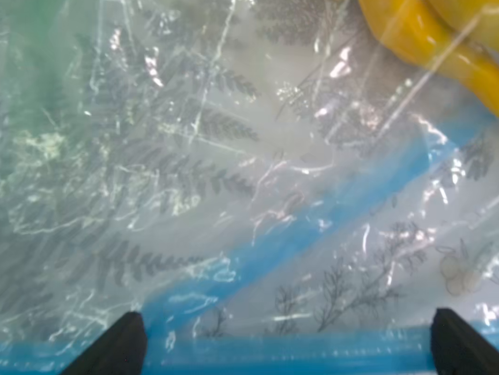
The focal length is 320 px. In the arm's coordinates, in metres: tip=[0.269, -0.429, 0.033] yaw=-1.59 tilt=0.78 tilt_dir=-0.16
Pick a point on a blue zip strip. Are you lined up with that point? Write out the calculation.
Blue zip strip: pixel (291, 348)
Spot straight below the gripper: (277, 314)
Offset right in the image ≈ 0.004 m
Offset up in the image ≈ -0.010 m
Image right, in the arm's axes = (cos(yaw), sin(yaw)) = (cos(-1.59), sin(-1.59)) = (-0.019, -1.000)
Image up, in the arm's axes = (-sin(yaw), cos(yaw)) = (1.000, -0.019)
Move = offset right * image right + offset up * image up = 0.004 * (-0.019, -1.000) + (-0.010) * (1.000, -0.019) = (-0.010, -0.004) m
Goal = tip + move = (0.269, -0.429) + (-0.010, -0.004) = (0.259, -0.433) m
Distance to move = sqrt((-0.010)^2 + (-0.004)^2) = 0.011 m
Lined up (within 0.02 m)? 0.011 < 0.02, so yes
